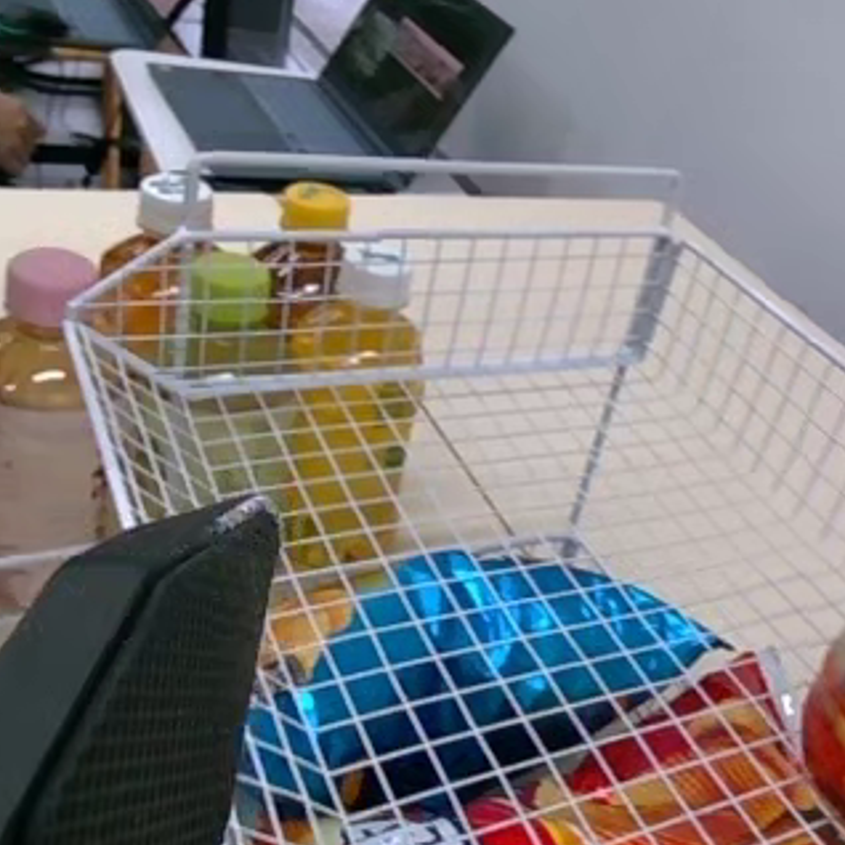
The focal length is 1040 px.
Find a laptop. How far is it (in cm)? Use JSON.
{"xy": [421, 43], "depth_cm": 118.0}
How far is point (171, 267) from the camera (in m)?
0.300
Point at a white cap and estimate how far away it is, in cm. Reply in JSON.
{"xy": [166, 195], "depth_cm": 42.2}
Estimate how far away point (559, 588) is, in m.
0.354
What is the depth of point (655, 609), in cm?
35.5
